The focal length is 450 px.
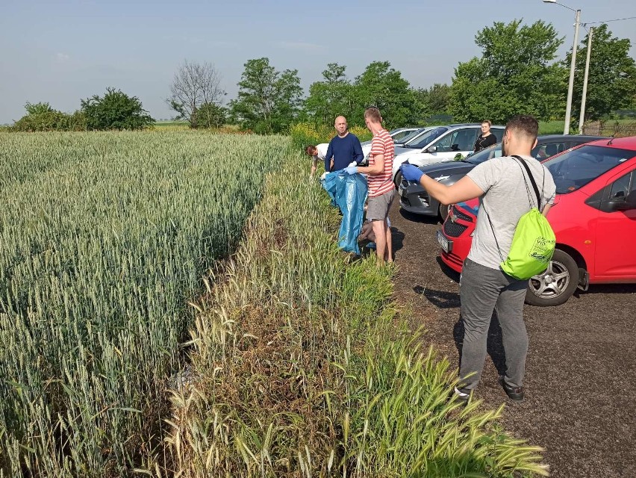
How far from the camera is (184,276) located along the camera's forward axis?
12.2ft

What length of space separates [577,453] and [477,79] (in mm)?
49298

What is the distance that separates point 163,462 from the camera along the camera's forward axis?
2.29 m

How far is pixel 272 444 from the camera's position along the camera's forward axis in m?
2.09

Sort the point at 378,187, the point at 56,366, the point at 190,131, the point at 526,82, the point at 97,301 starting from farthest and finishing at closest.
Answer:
the point at 526,82, the point at 190,131, the point at 378,187, the point at 97,301, the point at 56,366

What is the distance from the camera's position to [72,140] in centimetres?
2069

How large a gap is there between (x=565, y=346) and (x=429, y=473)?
2.77 metres

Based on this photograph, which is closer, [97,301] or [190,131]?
[97,301]

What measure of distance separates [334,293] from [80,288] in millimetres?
1795

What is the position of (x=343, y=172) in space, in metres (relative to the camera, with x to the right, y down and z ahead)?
(0.34, -0.89, 5.99)

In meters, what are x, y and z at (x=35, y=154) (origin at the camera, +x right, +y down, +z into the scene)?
(-8.85, -2.65, 14.12)

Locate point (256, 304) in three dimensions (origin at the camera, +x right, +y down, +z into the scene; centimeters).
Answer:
(-43, 46, 314)

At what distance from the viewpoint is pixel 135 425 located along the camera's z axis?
7.33 ft

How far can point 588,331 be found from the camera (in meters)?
4.27

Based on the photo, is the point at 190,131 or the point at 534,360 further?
the point at 190,131

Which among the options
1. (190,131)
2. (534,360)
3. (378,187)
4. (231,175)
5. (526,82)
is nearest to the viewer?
(534,360)

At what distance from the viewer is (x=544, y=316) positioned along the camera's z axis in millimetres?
4598

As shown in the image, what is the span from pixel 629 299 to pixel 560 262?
3.47 feet

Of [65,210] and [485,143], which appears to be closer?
[65,210]

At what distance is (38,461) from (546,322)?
14.1 feet

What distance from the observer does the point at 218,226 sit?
16.9 feet

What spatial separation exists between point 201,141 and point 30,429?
19.6 m

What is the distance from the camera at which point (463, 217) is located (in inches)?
205
